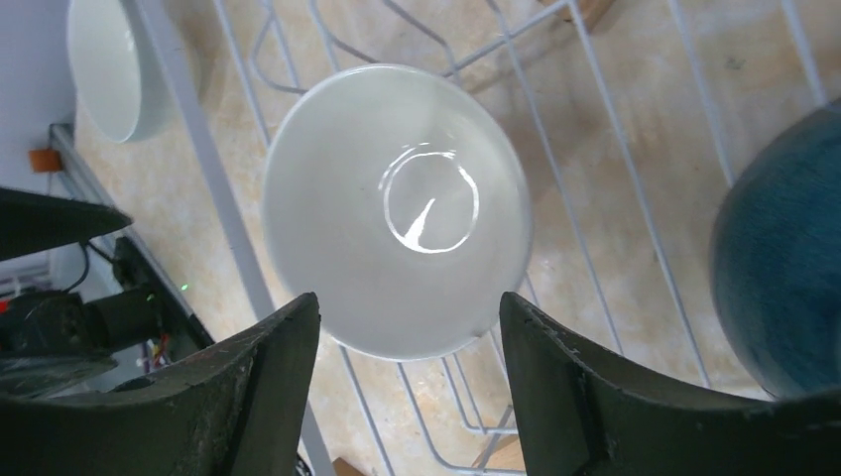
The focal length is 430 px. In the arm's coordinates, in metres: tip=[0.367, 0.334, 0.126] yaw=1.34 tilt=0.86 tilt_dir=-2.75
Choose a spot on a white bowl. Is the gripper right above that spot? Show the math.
White bowl: at (395, 205)
Where the gripper would land: (519, 245)
Error right in the image ≈ -0.048 m
Error up in the image ≈ 0.024 m
Image right, in the arm's axes = (cos(yaw), sin(yaw)) = (cos(1.34), sin(1.34)) = (0.229, 0.973)
Image up, in the arm's axes = (-sin(yaw), cos(yaw)) = (-0.973, 0.229)
Move = error right · image right + error up · image up = -0.048 · (0.229, 0.973) + 0.024 · (-0.973, 0.229) = (-0.034, -0.041) m
Goal = tip + move = (0.367, 0.334) + (-0.034, -0.041) = (0.333, 0.293) m
Distance to move = √((-0.034)² + (-0.041)²) = 0.053 m
Lined up (within 0.02 m)? 0.053 ≥ 0.02, so no
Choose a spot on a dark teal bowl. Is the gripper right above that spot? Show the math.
Dark teal bowl: at (775, 265)
Where the gripper would land: (519, 245)
Error right in the image ≈ 0.099 m
Error up in the image ≈ 0.023 m (measured in the arm's xy plane; from this camera angle, the point appears below the landing spot)
Image right, in the arm's axes = (cos(yaw), sin(yaw)) = (cos(1.34), sin(1.34)) = (0.229, 0.973)
Image up, in the arm's axes = (-sin(yaw), cos(yaw)) = (-0.973, 0.229)
Move = error right · image right + error up · image up = 0.099 · (0.229, 0.973) + 0.023 · (-0.973, 0.229) = (0.000, 0.102) m
Goal = tip + move = (0.367, 0.334) + (0.000, 0.102) = (0.367, 0.436) m
Distance to move = √(0.000² + 0.102²) = 0.102 m
Lined up (within 0.02 m)? 0.102 ≥ 0.02, so no
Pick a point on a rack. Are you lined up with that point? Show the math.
Rack: at (165, 37)
Where the gripper would land: (519, 245)
Error right in the image ≈ -0.124 m
Error up in the image ≈ 0.100 m
Image right, in the arm's axes = (cos(yaw), sin(yaw)) = (cos(1.34), sin(1.34)) = (0.229, 0.973)
Image up, in the arm's axes = (-sin(yaw), cos(yaw)) = (-0.973, 0.229)
Move = error right · image right + error up · image up = -0.124 · (0.229, 0.973) + 0.100 · (-0.973, 0.229) = (-0.126, -0.098) m
Goal = tip + move = (0.367, 0.334) + (-0.126, -0.098) = (0.241, 0.236) m
Distance to move = √((-0.126)² + (-0.098)²) = 0.160 m
Lined up (within 0.02 m)? 0.160 ≥ 0.02, so no
